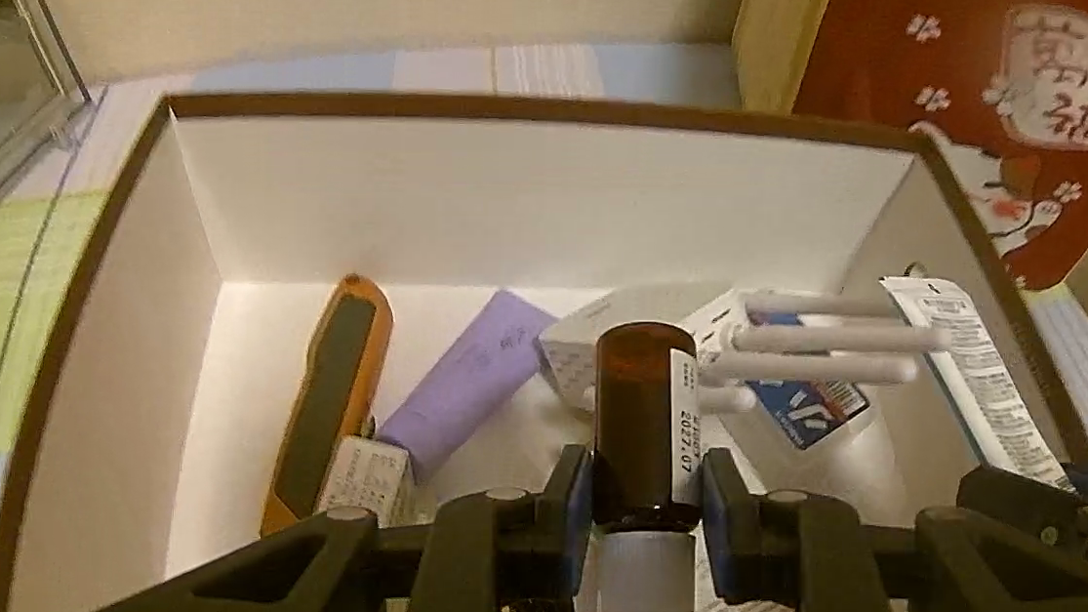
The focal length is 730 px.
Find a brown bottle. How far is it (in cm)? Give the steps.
Location: (646, 364)
Edge pixels: (595, 427), (699, 427)
Apparent size = 699 − 595 = 104 px
Physical size ≈ 2.1 cm
Depth = focal length × physical size ÷ apparent size = 730 × 2.1 ÷ 104 = 14.7 cm
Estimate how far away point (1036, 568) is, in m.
0.077
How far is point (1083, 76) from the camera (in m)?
0.322
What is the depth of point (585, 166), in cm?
30.3
